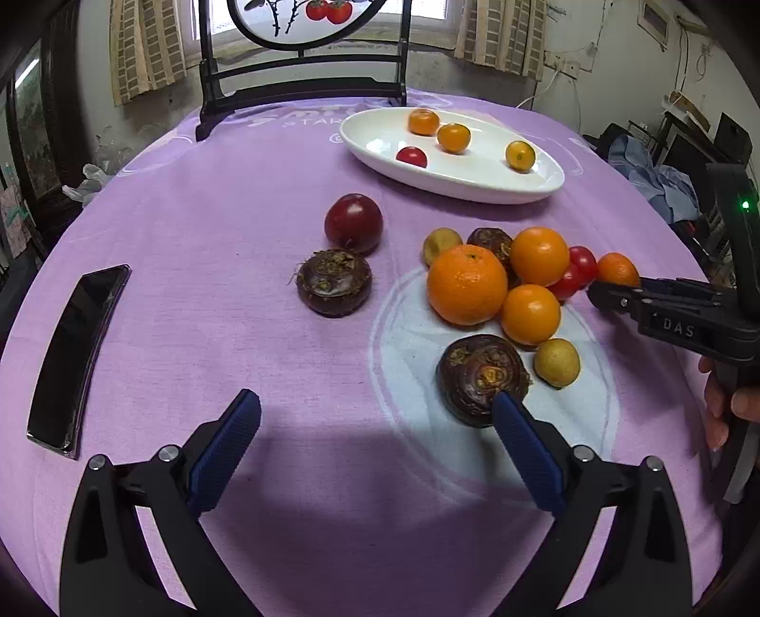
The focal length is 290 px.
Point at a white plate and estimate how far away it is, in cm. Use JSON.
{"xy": [479, 174], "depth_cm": 27.2}
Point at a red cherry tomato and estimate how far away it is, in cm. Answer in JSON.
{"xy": [410, 155], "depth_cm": 23.2}
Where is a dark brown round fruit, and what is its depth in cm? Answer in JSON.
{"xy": [481, 365], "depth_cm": 12.2}
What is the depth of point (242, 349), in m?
0.145
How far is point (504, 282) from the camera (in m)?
0.144
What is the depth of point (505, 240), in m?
0.178
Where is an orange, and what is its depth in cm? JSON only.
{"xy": [468, 277], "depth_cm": 14.0}
